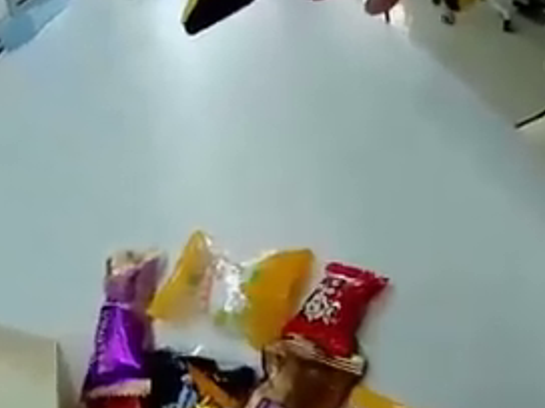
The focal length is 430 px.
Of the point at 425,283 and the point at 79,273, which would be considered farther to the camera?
the point at 79,273

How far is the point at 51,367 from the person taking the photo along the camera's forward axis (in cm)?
16.5

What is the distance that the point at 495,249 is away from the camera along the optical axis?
0.587 feet

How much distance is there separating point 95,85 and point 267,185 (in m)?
0.342

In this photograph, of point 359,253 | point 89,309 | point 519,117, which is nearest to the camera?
point 359,253

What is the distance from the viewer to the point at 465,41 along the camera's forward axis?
1871 millimetres

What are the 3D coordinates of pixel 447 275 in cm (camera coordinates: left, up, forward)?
(-7.9, -3.2, 17.7)

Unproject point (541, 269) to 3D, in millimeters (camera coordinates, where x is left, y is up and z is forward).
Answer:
(-122, -29, 164)

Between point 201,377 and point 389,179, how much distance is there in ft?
0.477

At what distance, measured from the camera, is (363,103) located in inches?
11.39

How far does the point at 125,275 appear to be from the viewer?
216 millimetres

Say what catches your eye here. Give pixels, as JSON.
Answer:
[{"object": "tray", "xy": [17, 407]}]

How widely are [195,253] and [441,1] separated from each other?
8.738ft

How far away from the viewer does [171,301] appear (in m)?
0.201

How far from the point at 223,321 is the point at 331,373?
0.179 feet

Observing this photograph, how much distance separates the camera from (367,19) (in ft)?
1.324

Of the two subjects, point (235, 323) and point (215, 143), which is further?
point (215, 143)

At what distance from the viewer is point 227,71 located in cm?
38.5
